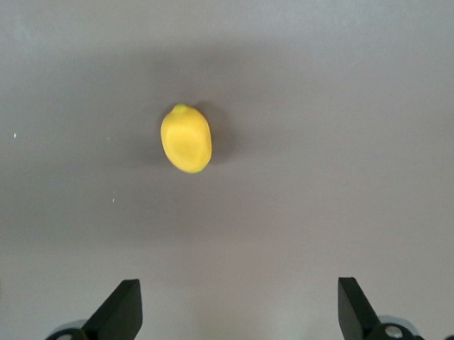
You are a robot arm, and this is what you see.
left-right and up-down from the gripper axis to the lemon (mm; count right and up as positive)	(-81, 61)
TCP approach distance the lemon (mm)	260
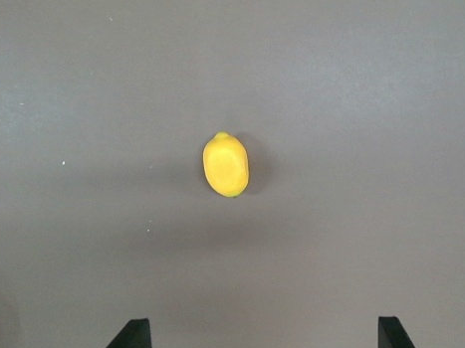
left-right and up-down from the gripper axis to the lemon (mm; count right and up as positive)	(-74, 61)
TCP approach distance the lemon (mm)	362
